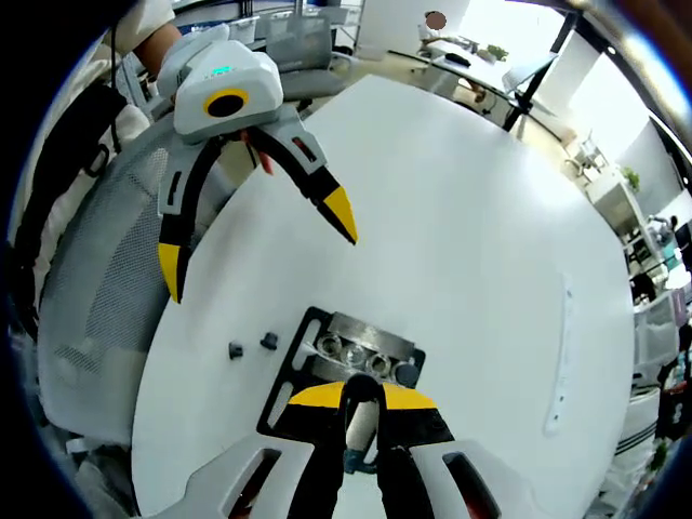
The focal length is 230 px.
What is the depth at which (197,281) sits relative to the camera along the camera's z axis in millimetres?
233

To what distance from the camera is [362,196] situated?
305 mm

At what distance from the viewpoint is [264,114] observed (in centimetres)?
11.8

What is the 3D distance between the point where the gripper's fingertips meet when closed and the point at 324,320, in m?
0.12

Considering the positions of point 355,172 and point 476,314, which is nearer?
point 476,314

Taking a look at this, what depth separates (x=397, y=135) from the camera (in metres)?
0.37

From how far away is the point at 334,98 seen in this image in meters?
0.41

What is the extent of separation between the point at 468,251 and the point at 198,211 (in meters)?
0.39

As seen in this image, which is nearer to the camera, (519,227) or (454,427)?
(454,427)

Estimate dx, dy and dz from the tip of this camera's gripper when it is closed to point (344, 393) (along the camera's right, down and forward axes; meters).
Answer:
(-0.010, -0.008, -0.032)

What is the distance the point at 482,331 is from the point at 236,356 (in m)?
0.29

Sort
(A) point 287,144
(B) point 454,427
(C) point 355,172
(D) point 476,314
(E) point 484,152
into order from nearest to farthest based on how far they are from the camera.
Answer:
(A) point 287,144 → (B) point 454,427 → (D) point 476,314 → (C) point 355,172 → (E) point 484,152

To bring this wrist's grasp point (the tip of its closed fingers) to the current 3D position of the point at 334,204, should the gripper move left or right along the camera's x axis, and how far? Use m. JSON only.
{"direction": "left", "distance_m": 0.022}

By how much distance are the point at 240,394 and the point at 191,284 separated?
14.4cm

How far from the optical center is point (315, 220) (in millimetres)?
282

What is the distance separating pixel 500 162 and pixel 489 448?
549mm

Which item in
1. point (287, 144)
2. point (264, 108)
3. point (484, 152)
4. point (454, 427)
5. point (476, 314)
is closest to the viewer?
point (264, 108)

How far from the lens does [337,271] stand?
26.1 centimetres

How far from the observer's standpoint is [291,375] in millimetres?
210

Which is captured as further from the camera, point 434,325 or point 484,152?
point 484,152

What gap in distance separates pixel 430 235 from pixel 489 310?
131 mm

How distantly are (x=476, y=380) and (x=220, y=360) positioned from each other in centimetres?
30.1

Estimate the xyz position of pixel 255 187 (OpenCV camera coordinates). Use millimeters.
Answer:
(-145, -124, 290)

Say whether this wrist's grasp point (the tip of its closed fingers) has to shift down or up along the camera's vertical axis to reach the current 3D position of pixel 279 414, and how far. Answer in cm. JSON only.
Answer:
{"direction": "down", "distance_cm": 8.3}

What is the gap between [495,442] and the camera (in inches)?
7.96

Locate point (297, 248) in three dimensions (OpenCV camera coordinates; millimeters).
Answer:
(-70, -31, 265)

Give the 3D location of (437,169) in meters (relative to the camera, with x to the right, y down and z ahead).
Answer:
(0.140, -0.182, 0.351)
